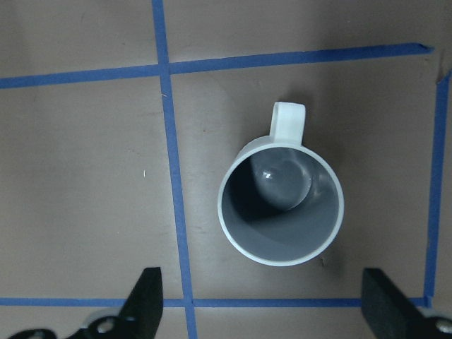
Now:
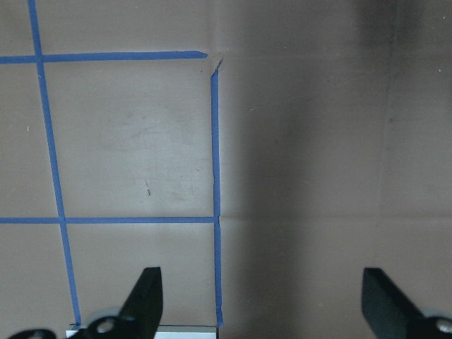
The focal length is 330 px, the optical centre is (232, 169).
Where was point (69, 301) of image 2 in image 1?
out of view
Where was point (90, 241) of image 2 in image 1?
[228, 330]
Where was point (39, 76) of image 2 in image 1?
[163, 96]
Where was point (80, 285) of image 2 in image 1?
out of view
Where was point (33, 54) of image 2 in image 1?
[156, 62]
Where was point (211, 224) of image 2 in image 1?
hidden
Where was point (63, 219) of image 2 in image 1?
[190, 301]
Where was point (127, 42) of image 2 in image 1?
[304, 36]
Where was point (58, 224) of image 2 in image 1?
[183, 308]
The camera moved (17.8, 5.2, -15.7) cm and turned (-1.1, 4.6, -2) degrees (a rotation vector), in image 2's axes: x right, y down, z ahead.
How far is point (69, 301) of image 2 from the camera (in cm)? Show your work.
Same point in image 1: out of view, so can't triangulate
Estimated depth ≈ 53.2 cm
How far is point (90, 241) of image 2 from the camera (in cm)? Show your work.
Same point in image 1: (228, 330)
Lens distortion: small
Corrected for the turn = (228, 330) rotated by (1.1, -4.6, 2) degrees = (196, 322)
Disparity in x = 196 - 90 = 106 px
Pixels from centre = 196 - 232 = -36 px
Depth = (focal length * move right - pixels from centre * move ahead) / disparity = (330 * 17.8 - (-36) * (-15.7)) / 106 = (5874 - 565.2) / 106 = 5308.8 / 106 = 50.1 cm
